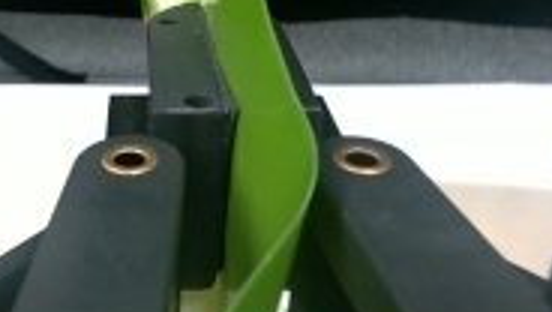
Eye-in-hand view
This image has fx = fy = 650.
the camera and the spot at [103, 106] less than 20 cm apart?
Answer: No
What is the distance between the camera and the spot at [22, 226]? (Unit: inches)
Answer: Roughly 14.1 in
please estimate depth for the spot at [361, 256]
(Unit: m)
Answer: Roughly 0.068 m
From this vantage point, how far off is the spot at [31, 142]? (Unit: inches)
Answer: Roughly 15.9 in
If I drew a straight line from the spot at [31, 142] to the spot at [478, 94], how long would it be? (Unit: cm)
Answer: Roughly 27.4 cm
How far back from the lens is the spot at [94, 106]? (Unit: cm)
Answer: Roughly 42.2 cm
